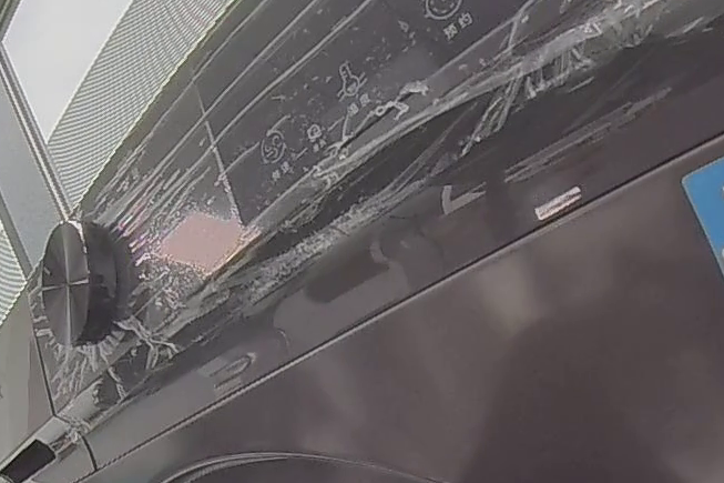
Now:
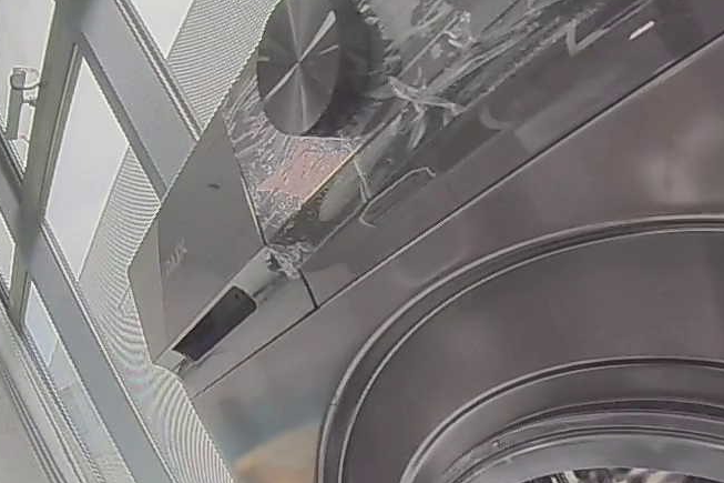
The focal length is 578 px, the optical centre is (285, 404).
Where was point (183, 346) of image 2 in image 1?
[4, 473]
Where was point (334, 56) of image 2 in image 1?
[87, 287]
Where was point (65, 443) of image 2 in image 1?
out of view
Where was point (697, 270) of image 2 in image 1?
out of view
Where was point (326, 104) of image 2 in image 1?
[84, 325]
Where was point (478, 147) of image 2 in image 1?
[195, 378]
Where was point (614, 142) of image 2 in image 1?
[282, 397]
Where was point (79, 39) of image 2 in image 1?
out of view
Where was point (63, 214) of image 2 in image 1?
out of view
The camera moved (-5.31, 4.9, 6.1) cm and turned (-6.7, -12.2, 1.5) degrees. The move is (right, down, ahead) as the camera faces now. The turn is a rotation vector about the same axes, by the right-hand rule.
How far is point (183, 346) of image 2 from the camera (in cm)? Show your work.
Match in image 1: (4, 473)
Lens distortion: too large to triangulate
Depth ~ 41.4 cm
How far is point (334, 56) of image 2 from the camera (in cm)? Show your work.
Match in image 1: (87, 287)
Lens distortion: too large to triangulate
Depth ~ 20.0 cm
